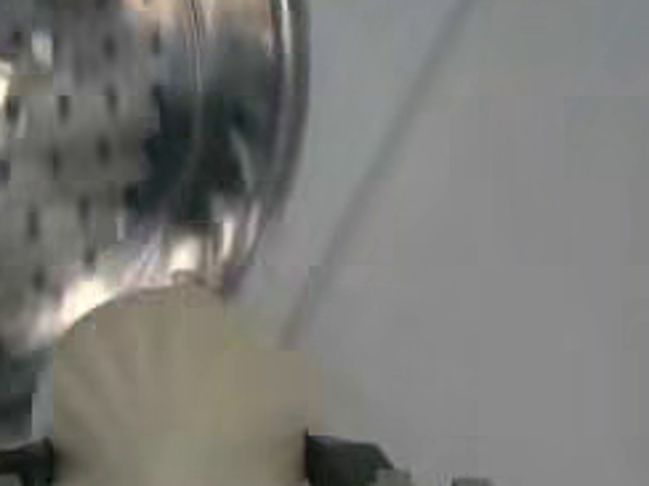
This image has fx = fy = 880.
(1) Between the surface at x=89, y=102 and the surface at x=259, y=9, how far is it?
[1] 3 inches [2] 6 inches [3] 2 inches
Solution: [1] 3 inches
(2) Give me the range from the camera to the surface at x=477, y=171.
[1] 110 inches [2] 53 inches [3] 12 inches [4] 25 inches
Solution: [4] 25 inches
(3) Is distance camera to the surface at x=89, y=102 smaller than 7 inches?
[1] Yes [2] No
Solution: [2] No
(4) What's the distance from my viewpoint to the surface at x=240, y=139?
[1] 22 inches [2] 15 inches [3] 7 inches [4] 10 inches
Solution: [2] 15 inches
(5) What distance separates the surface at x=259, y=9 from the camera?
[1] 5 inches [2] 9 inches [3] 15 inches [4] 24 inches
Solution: [3] 15 inches
